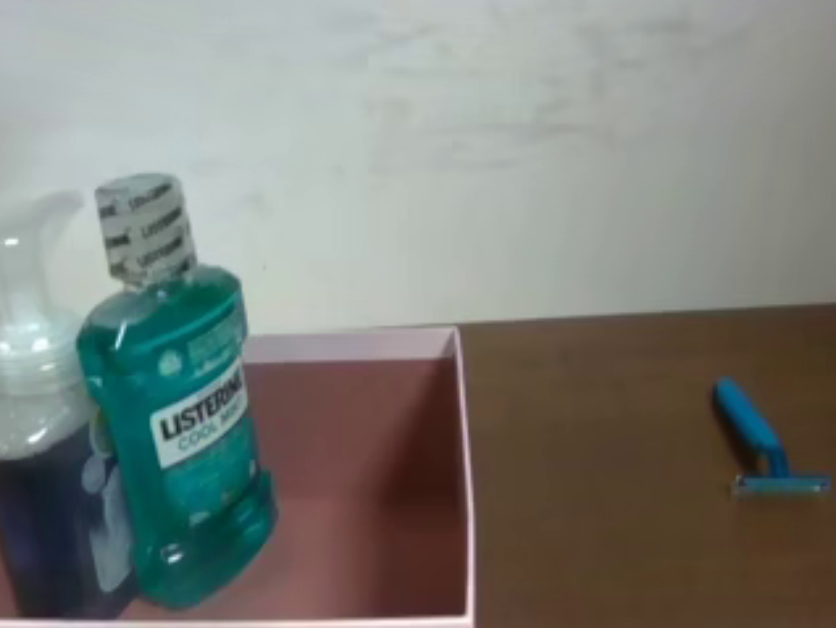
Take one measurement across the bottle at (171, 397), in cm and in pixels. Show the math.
True span: about 17.4 cm
Opposite edges: (137, 178), (204, 598)
Apparent span = sqrt((204 - 137)^2 + (598 - 178)^2) = 425 px
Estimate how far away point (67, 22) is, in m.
0.53
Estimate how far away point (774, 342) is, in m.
0.56
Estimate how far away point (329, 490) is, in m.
0.43
